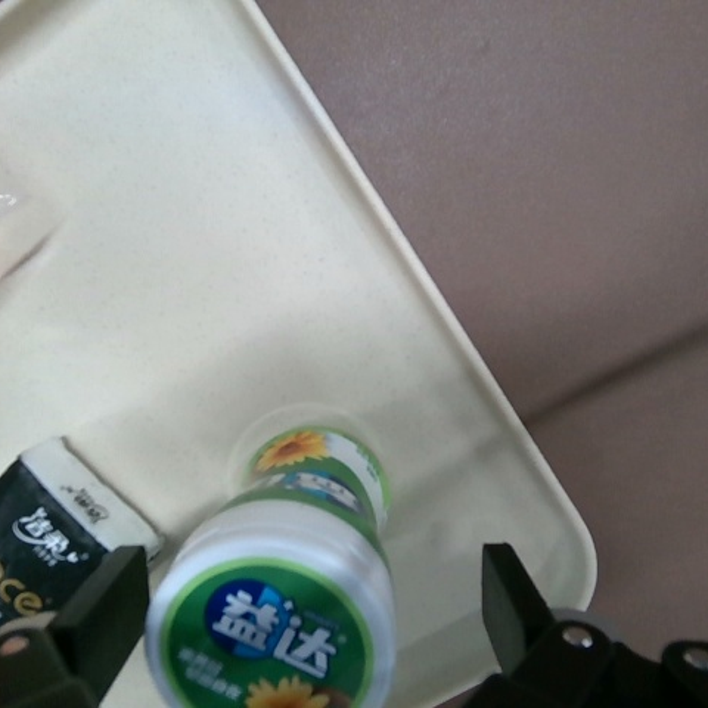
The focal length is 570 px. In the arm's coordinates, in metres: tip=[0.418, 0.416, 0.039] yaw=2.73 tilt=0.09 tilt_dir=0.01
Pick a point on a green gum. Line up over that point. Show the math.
Green gum: pixel (276, 620)
Going straight down, the gripper lands at: (320, 550)
Error right in the picture ~ -0.002 m
Error up in the picture ~ 0.008 m (measured in the arm's xy plane; from this camera angle, the point appears below the landing spot)
Picture right, in the arm's axes = (cos(yaw), sin(yaw)) = (cos(2.73), sin(2.73)) = (-0.916, 0.400)
Picture up, in the arm's axes = (-sin(yaw), cos(yaw)) = (-0.400, -0.916)
Move = error right * picture right + error up * picture up = -0.002 * (-0.916, 0.400) + 0.008 * (-0.400, -0.916) = (-0.001, -0.008) m
New position = tip + move = (0.418, 0.416) + (-0.001, -0.008) = (0.417, 0.408) m
Length of the move = sqrt((-0.001)**2 + (-0.008)**2) = 0.008 m
Lined up before moving (within 0.02 m)? 0.008 < 0.02, so yes
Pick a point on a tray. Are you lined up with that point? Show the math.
Tray: pixel (174, 294)
Going straight down, the gripper lands at: (320, 550)
Error right in the picture ~ -0.052 m
Error up in the picture ~ 0.069 m
Picture right, in the arm's axes = (cos(yaw), sin(yaw)) = (cos(2.73), sin(2.73)) = (-0.916, 0.400)
Picture up, in the arm's axes = (-sin(yaw), cos(yaw)) = (-0.400, -0.916)
Move = error right * picture right + error up * picture up = -0.052 * (-0.916, 0.400) + 0.069 * (-0.400, -0.916) = (0.020, -0.084) m
New position = tip + move = (0.418, 0.416) + (0.020, -0.084) = (0.438, 0.332) m
Length of the move = sqrt(0.020**2 + (-0.084)**2) = 0.086 m
Lined up (within 0.02 m)? 0.086 >= 0.02, so no
